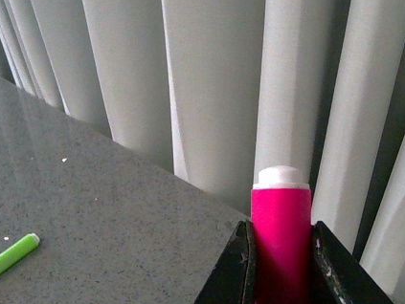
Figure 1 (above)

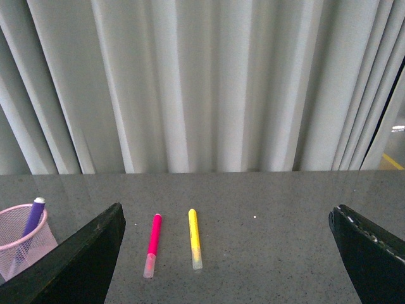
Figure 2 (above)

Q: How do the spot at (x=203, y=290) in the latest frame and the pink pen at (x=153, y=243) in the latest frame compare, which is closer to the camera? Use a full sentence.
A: Of the spot at (x=203, y=290) in the latest frame and the pink pen at (x=153, y=243) in the latest frame, the shallower in depth is the spot at (x=203, y=290) in the latest frame.
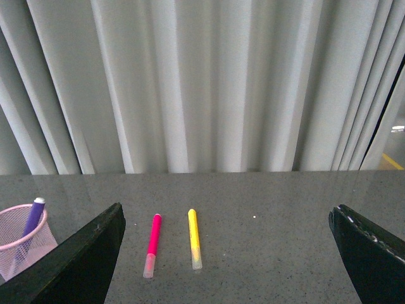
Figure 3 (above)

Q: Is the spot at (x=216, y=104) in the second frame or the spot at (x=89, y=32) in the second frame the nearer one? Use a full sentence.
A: Of the spot at (x=216, y=104) in the second frame and the spot at (x=89, y=32) in the second frame, the shallower in depth is the spot at (x=89, y=32) in the second frame.
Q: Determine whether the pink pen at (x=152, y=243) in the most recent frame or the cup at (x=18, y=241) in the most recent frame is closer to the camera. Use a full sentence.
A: Looking at the pink pen at (x=152, y=243) in the most recent frame and the cup at (x=18, y=241) in the most recent frame, the camera sits closer to the cup.
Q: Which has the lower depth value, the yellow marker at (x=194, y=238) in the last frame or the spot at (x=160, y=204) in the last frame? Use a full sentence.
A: Checking the yellow marker at (x=194, y=238) in the last frame against the spot at (x=160, y=204) in the last frame, the one with less depth is the yellow marker at (x=194, y=238) in the last frame.
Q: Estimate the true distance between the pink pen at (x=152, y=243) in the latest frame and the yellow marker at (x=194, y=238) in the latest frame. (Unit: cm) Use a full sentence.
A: The distance of the pink pen at (x=152, y=243) in the latest frame from the yellow marker at (x=194, y=238) in the latest frame is about 7.5cm.
